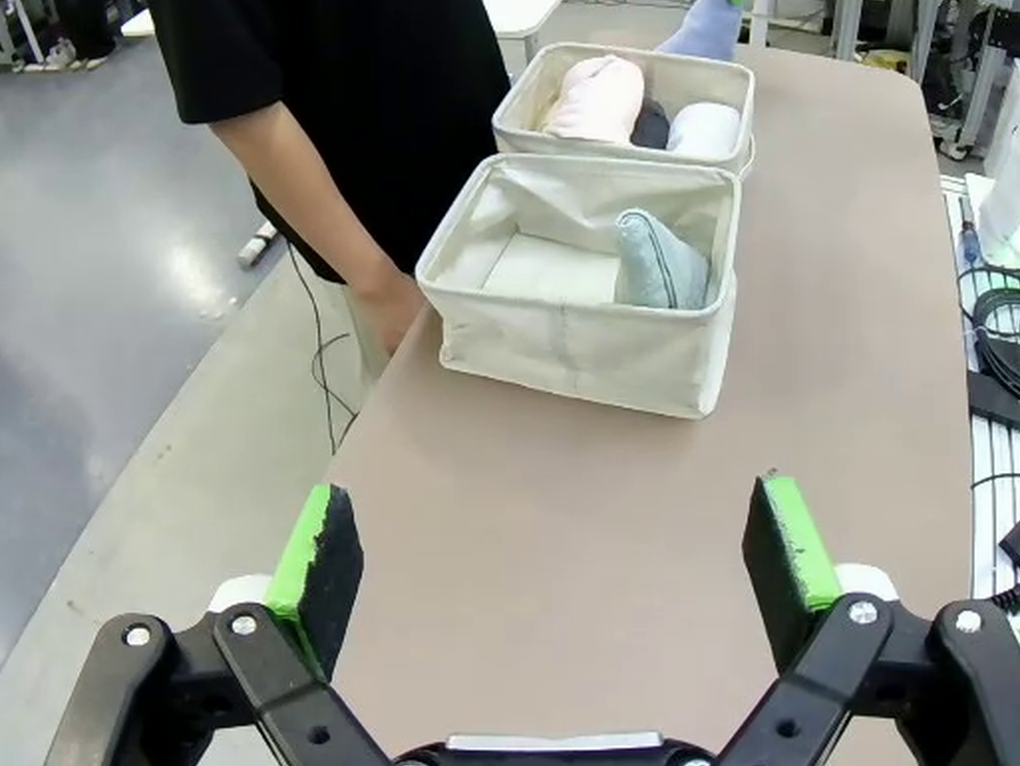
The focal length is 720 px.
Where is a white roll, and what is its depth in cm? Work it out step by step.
Position in the image: (704, 130)
Endpoints: (671, 126), (738, 135)
Size in the image = √((738 - 671)² + (135 - 126)²) = 68 px
True size ≈ 8.5 cm
Distance from the camera = focal length × true size / size in the image = 720 × 8.5 / 68 = 90.0 cm
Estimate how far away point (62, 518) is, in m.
1.582
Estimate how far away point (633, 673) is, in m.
0.503
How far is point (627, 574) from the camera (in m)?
0.562
